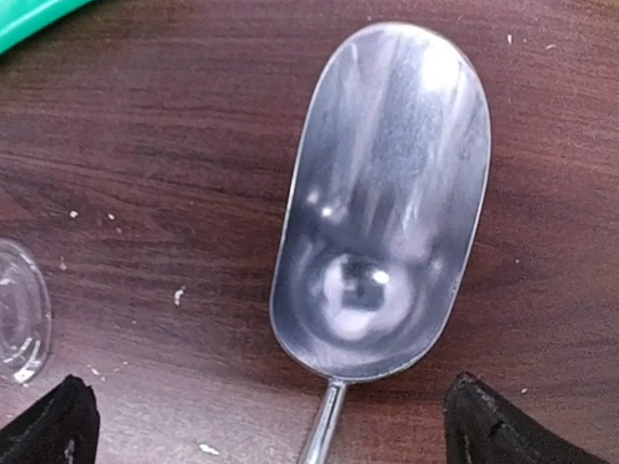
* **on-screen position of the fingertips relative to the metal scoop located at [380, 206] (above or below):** below
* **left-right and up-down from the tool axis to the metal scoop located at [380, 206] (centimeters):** right by 3, up by 3
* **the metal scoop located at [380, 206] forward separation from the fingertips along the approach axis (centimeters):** 4
